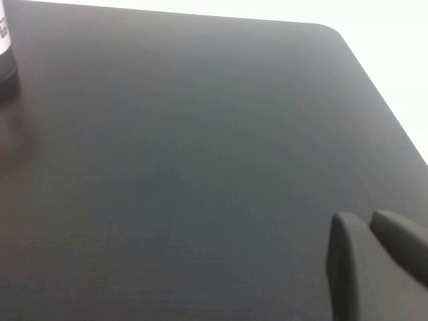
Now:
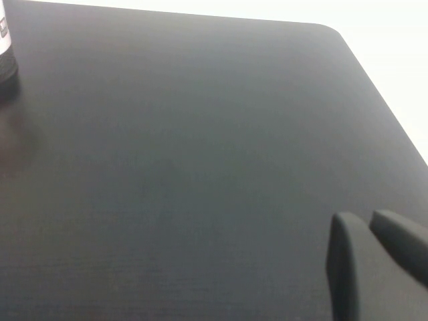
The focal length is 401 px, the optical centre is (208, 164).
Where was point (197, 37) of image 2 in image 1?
[197, 38]
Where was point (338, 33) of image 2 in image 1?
[339, 33]
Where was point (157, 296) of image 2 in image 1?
[157, 297]
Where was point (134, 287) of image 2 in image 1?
[134, 288]
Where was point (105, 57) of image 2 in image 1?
[104, 58]
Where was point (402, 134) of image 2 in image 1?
[401, 134]
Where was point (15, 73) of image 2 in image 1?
[15, 74]
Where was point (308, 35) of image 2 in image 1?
[308, 35]
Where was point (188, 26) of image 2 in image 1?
[187, 26]
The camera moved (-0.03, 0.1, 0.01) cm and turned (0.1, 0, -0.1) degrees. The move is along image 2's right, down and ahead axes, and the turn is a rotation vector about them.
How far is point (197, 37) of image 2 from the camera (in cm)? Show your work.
Match in image 1: (197, 38)
Lens distortion: small
Without the rotation = (197, 38) rotated by (-0.1, 0, 0.1) degrees = (197, 39)
Shift in y = 39 − 37 = 2 px, too small to triangulate
Depth by eye ≈ 49.6 cm
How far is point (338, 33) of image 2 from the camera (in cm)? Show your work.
Match in image 1: (339, 33)
Lens distortion: small
Without the rotation = (339, 33) rotated by (-0.1, 0, 0.1) degrees = (339, 34)
Shift in x = 339 − 338 = 1 px, too small to triangulate
Depth by eye ≈ 56.1 cm
